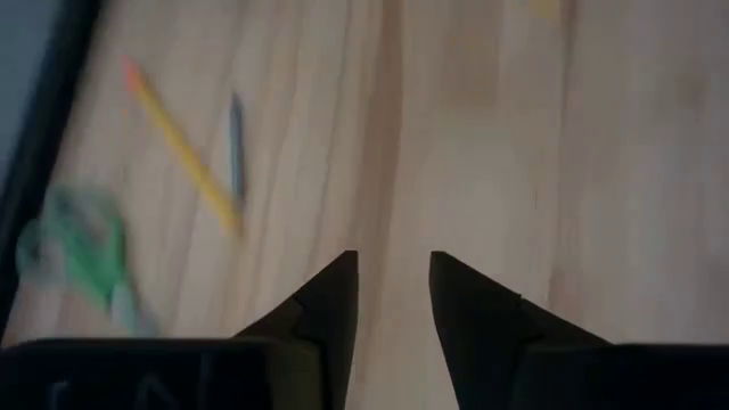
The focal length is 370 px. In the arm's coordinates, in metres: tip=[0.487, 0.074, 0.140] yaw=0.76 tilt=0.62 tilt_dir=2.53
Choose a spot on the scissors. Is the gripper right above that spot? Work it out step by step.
Scissors: pixel (76, 226)
Spot straight below the gripper: (413, 290)
Gap right in the picture ≈ -0.249 m
Gap up in the picture ≈ 0.047 m
Picture right, in the arm's axes = (cos(yaw), sin(yaw)) = (cos(0.76), sin(0.76)) = (0.725, 0.689)
Picture up, in the arm's axes = (-sin(yaw), cos(yaw)) = (-0.689, 0.725)
Move = gap right × picture right + gap up × picture up = -0.249 × (0.725, 0.689) + 0.047 × (-0.689, 0.725) = (-0.213, -0.137) m
Target = tip + move = (0.487, 0.074) + (-0.213, -0.137) = (0.274, -0.063) m
Length of the move = √((-0.213)² + (-0.137)²) = 0.253 m
Lined up (within 0.02 m)? 0.253 ≥ 0.02, so no
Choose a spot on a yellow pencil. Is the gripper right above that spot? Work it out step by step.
Yellow pencil: pixel (203, 180)
Spot straight below the gripper: (413, 290)
Gap right in the picture ≈ -0.153 m
Gap up in the picture ≈ 0.081 m
Picture right, in the arm's axes = (cos(yaw), sin(yaw)) = (cos(0.76), sin(0.76)) = (0.725, 0.689)
Picture up, in the arm's axes = (-sin(yaw), cos(yaw)) = (-0.689, 0.725)
Move = gap right × picture right + gap up × picture up = -0.153 × (0.725, 0.689) + 0.081 × (-0.689, 0.725) = (-0.167, -0.047) m
Target = tip + move = (0.487, 0.074) + (-0.167, -0.047) = (0.320, 0.027) m
Length of the move = √((-0.167)² + (-0.047)²) = 0.173 m
Lined up (within 0.02 m)? 0.173 ≥ 0.02, so no
